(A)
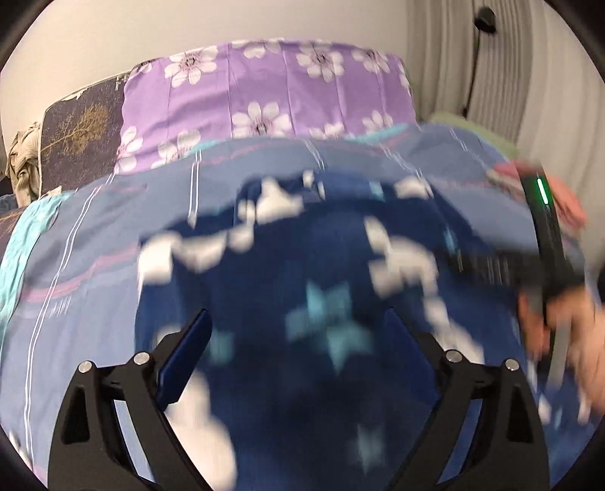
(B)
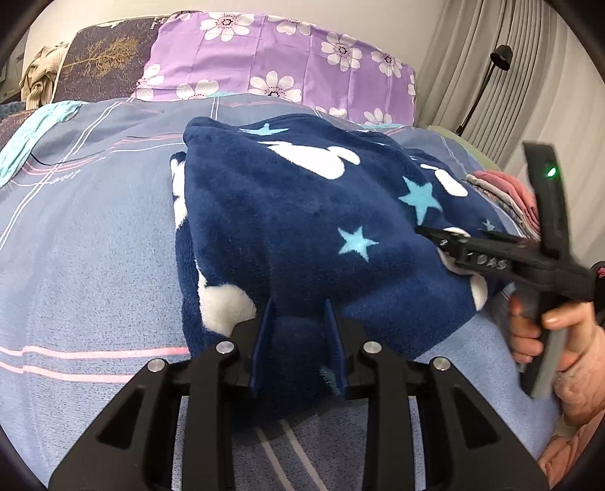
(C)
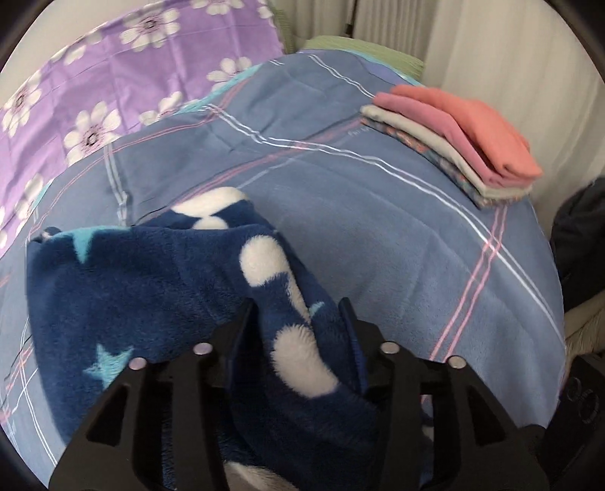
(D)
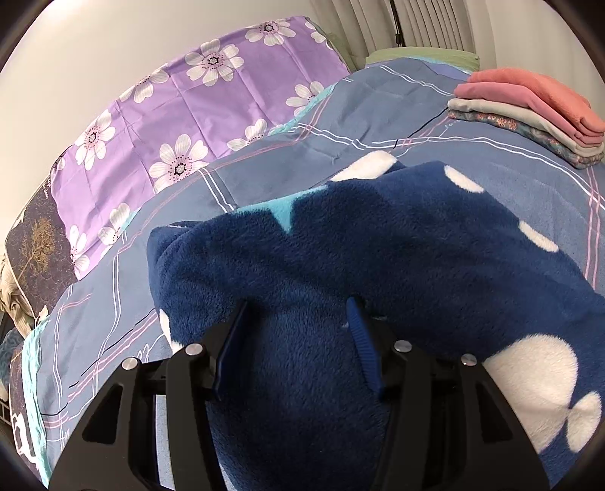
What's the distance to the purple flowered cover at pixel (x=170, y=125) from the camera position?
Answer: 67.4cm
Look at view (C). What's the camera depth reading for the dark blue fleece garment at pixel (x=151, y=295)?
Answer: 11.4cm
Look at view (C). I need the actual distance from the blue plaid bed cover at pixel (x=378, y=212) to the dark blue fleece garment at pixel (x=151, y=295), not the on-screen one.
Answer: 21.0cm
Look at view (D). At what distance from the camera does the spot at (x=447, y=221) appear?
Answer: 10.9cm
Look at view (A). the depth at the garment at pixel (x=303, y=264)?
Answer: 19.9cm
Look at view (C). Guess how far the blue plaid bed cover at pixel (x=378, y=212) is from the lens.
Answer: 22.5cm
